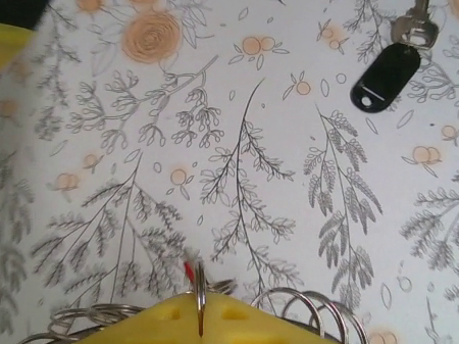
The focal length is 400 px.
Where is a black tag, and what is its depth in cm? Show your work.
Location: (392, 69)
Edges: (371, 65), (401, 90)
Apparent size = sqrt((401 - 371)**2 + (90 - 65)**2) = 39 px
True size ~ 2.2 cm
Distance from the camera = focal length * true size / apparent size = 400 * 2.2 / 39 = 22.6 cm
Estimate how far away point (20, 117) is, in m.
0.254
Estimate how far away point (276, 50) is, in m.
0.243
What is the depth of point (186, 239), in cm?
21.7
